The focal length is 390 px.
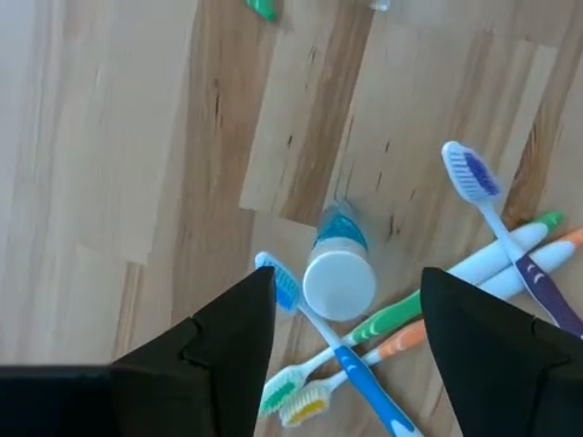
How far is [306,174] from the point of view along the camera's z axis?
0.22 metres

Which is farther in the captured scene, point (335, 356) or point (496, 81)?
point (335, 356)

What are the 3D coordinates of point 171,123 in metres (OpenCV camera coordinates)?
(-0.069, -0.055, 0.231)

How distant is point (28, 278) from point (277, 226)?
0.17 meters

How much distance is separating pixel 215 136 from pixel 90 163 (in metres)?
0.08

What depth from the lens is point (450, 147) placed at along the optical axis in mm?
172

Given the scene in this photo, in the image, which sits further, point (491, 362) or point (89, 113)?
point (89, 113)

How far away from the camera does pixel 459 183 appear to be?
0.18 metres

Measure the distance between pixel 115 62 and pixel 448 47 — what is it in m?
0.18

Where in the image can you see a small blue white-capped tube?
(339, 278)

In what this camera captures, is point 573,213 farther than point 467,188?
Yes

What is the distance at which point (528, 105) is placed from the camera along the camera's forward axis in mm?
201

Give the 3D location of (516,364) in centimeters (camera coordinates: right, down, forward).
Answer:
(3.7, 2.4, 6.1)

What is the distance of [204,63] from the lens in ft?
0.73

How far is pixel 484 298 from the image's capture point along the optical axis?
0.08 m

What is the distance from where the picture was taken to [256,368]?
0.281ft

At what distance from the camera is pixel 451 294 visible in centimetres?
8.4
